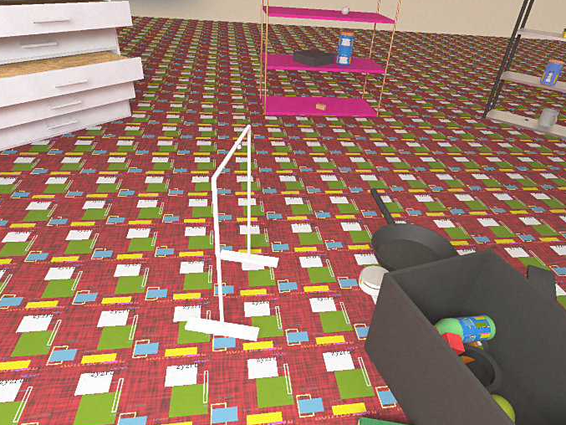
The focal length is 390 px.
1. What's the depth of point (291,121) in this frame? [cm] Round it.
approx. 195 centimeters
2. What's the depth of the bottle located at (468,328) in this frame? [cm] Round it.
approx. 74 centimeters
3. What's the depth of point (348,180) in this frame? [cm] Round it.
approx. 147 centimeters
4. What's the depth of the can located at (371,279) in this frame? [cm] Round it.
approx. 96 centimeters
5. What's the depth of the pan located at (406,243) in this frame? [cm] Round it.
approx. 115 centimeters
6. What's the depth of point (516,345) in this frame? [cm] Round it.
approx. 74 centimeters
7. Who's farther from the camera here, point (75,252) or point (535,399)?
point (75,252)
